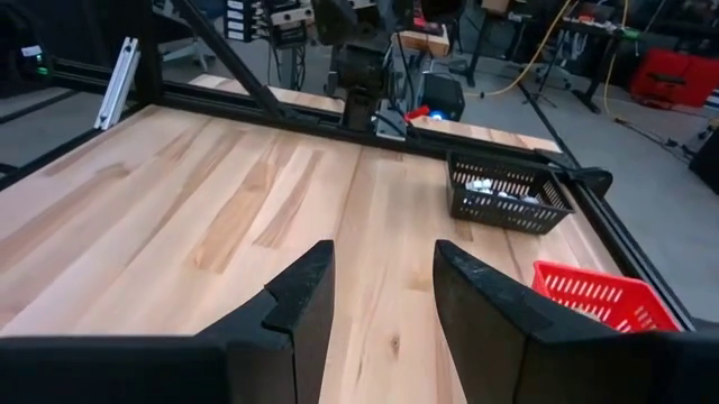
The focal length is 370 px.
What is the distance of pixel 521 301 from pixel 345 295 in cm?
29.8

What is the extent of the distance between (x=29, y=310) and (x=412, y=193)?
0.425 meters

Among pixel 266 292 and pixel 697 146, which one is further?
pixel 697 146

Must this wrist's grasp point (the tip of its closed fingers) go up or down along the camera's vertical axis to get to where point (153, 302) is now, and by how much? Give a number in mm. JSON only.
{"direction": "down", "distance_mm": 70}

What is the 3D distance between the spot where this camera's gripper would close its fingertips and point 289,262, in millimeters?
287

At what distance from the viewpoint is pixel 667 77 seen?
3.918 meters

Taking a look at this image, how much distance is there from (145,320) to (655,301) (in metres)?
0.448

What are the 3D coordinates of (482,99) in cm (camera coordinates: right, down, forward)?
(120.7, -98.0, 355.0)

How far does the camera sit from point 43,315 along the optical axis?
0.292 metres

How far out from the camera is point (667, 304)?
38.7 cm

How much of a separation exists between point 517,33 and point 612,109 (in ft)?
4.200

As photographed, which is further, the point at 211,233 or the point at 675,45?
the point at 675,45

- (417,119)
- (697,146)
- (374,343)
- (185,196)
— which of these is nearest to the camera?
(374,343)

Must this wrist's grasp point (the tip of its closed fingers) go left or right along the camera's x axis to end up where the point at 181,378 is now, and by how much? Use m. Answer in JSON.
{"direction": "left", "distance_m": 0.027}

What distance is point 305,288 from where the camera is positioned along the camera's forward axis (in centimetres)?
7.5

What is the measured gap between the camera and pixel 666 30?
3869 mm

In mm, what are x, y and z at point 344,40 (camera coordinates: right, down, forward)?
(-12, -142, 327)

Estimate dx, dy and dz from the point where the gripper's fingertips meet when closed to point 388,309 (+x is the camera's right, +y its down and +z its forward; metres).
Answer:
(0.018, 0.085, 0.241)

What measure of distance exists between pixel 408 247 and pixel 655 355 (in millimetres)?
392

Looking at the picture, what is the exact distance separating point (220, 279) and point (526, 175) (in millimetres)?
436

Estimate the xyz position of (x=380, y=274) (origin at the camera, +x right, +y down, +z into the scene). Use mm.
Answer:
(23, 77, 386)

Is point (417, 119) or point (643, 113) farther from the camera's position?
point (643, 113)

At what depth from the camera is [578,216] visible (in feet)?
1.780

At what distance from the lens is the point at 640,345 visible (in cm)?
4.0

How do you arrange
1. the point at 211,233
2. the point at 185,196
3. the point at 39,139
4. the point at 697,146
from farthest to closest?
the point at 697,146 > the point at 39,139 > the point at 185,196 > the point at 211,233

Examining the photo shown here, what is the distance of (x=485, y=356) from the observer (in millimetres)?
75

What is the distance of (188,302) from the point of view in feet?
1.060
